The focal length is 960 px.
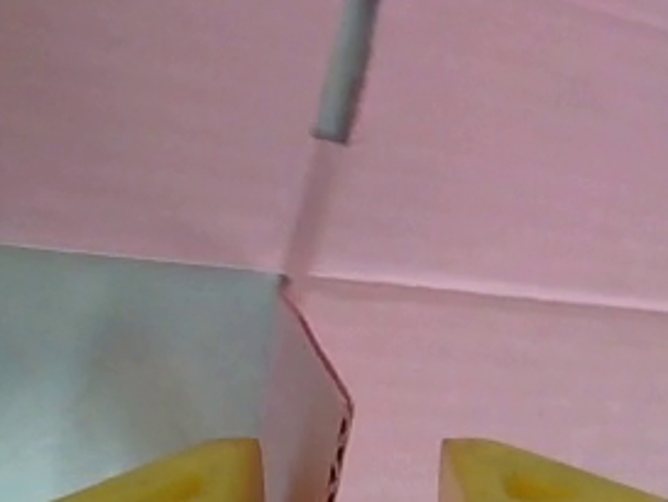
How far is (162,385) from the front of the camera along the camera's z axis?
12.1 cm

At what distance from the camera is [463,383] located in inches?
5.55

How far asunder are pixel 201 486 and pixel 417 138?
0.061 meters

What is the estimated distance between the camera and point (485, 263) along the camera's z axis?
13.8cm

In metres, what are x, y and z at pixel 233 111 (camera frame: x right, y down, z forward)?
(-0.012, -0.017, 0.116)

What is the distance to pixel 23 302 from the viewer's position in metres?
0.111

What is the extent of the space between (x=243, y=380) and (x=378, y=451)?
0.024m

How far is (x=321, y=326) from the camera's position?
12.9cm

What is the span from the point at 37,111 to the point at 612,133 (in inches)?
3.27

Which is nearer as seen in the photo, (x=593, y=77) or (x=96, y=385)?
(x=96, y=385)

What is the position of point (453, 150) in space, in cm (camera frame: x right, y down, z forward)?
(1.6, -1.4, 13.1)

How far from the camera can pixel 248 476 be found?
0.086 m

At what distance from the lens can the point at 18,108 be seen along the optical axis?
0.346ft

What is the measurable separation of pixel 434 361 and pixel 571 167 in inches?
1.36

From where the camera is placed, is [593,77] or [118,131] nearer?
[118,131]

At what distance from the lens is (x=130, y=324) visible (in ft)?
0.385

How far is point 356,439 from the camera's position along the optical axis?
13.5cm

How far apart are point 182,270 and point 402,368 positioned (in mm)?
36

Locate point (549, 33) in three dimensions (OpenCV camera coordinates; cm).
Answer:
(3.1, -3.1, 13.3)

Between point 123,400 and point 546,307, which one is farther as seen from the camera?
point 546,307
